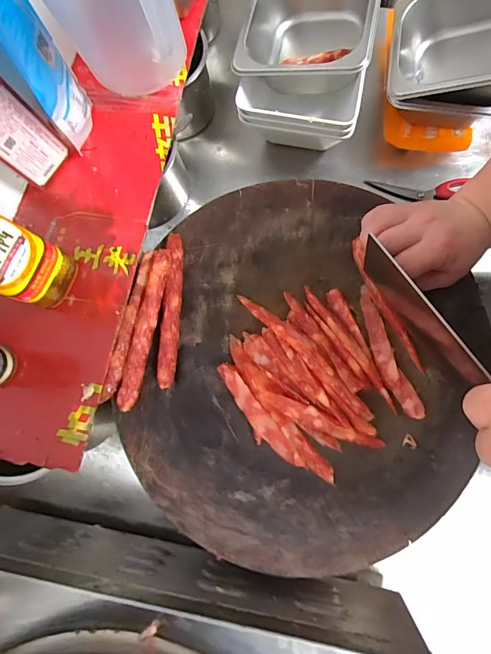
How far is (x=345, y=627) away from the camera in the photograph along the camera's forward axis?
0.343m

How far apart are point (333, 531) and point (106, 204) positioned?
396mm

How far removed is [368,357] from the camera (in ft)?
1.237

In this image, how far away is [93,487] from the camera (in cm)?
51.0

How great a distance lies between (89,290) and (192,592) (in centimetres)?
28.8

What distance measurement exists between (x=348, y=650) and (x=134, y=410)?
259 millimetres

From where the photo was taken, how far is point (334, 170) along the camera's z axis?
0.497 meters

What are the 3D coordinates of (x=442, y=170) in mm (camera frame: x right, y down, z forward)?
(279, -224, 485)

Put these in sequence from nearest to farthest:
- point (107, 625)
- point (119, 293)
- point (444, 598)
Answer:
point (107, 625), point (119, 293), point (444, 598)

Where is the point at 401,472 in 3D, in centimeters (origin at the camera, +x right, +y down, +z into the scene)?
(14.8, 13.1, 36.5)

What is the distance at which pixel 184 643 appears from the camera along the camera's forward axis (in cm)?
33.1

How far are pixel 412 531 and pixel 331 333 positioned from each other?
0.618 feet

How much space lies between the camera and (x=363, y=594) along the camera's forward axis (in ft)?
1.294

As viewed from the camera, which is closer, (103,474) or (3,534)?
(3,534)

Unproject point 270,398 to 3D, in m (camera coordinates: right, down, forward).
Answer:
(0.026, 0.061, 0.364)

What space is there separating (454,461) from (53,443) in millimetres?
371

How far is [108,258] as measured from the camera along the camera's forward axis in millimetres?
411

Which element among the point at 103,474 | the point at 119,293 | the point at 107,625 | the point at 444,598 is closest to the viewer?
the point at 107,625

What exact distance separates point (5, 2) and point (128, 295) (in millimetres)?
266

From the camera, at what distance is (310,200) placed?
0.412 m

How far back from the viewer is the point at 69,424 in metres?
0.390

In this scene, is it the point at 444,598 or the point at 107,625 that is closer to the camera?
the point at 107,625
